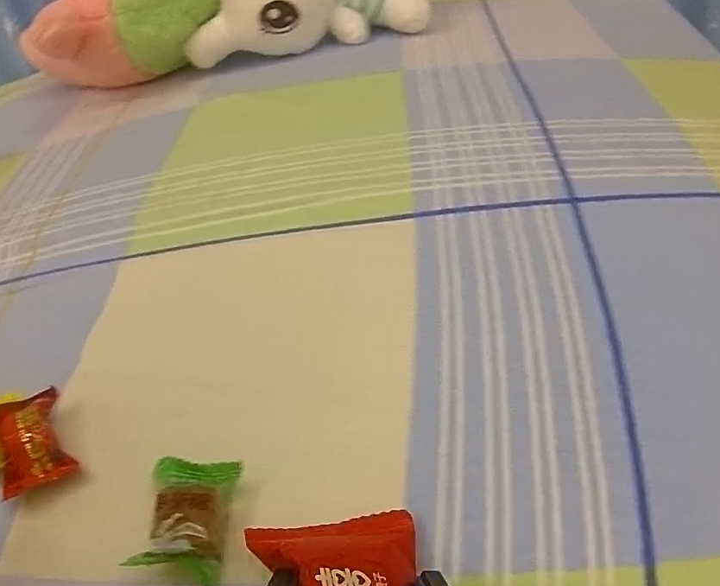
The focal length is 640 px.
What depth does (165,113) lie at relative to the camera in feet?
1.504

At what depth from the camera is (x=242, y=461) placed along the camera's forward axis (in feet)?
0.696

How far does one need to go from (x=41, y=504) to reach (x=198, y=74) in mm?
394

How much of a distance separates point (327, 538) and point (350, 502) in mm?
53

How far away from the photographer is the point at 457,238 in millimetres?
280

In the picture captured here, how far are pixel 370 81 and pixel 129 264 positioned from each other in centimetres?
20.8

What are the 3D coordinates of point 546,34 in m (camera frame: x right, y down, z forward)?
(0.139, -0.204, 0.456)

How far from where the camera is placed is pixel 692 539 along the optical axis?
0.160 metres

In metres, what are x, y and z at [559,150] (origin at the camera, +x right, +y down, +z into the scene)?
(0.102, -0.077, 0.321)

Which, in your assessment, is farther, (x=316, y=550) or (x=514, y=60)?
(x=514, y=60)

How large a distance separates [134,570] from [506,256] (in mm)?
188

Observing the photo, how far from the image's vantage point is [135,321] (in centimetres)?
28.2

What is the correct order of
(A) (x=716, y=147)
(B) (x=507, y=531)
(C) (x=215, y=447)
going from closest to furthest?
1. (B) (x=507, y=531)
2. (C) (x=215, y=447)
3. (A) (x=716, y=147)

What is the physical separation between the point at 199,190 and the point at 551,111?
0.667 ft

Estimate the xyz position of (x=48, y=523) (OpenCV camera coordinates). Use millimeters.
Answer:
(-115, 79, 206)

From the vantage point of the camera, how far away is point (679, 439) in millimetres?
186

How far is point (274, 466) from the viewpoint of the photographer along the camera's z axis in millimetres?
208

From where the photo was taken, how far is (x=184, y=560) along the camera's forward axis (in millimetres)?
176

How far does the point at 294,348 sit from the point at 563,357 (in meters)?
0.101

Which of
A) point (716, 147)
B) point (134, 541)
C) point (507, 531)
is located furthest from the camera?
point (716, 147)

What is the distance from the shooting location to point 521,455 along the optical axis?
194 mm

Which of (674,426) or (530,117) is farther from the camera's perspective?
(530,117)

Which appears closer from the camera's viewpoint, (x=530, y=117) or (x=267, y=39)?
(x=530, y=117)
